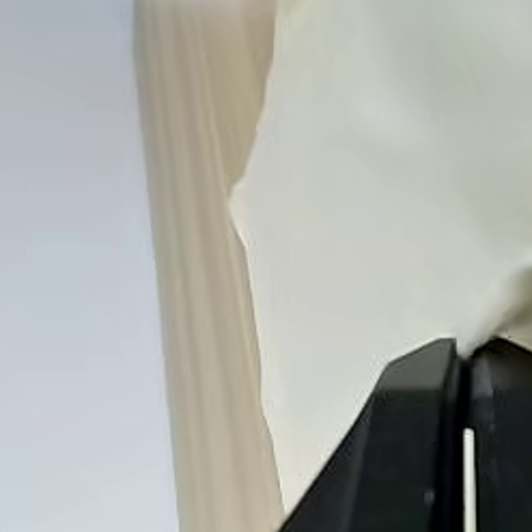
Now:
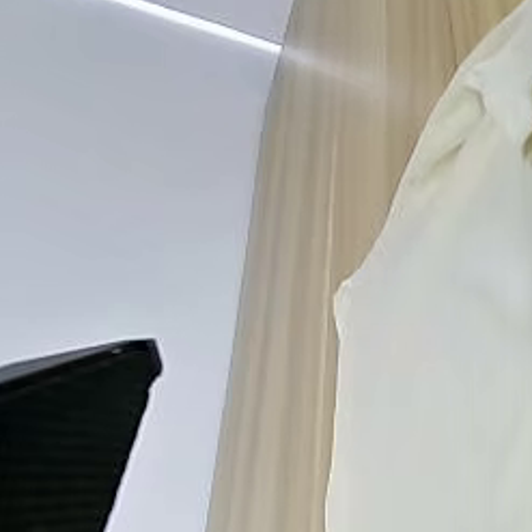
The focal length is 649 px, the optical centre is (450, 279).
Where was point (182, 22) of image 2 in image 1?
out of view
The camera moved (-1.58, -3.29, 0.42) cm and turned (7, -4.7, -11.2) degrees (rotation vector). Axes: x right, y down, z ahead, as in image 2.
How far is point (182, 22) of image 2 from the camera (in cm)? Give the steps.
In image 1: out of view, so can't triangulate
Depth by eye ≈ 94.8 cm
